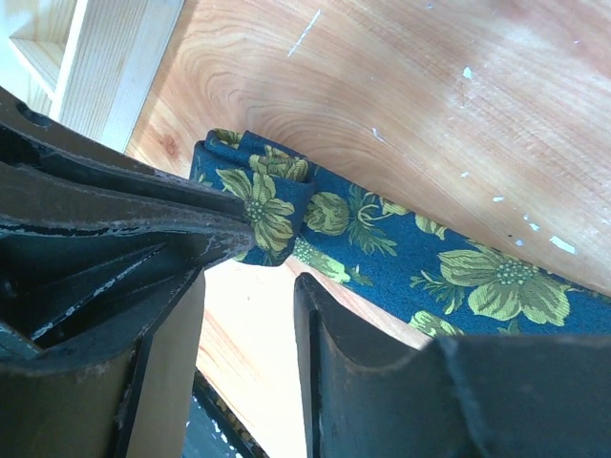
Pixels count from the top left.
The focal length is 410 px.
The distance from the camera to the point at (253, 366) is 24.9 cm.
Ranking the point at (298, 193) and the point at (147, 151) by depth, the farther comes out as the point at (147, 151).
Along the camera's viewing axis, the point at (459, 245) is 16.2 cm out.
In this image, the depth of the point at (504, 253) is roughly 16.2 cm.
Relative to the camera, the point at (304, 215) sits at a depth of 17.2 cm.
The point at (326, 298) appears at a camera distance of 11.1 cm.
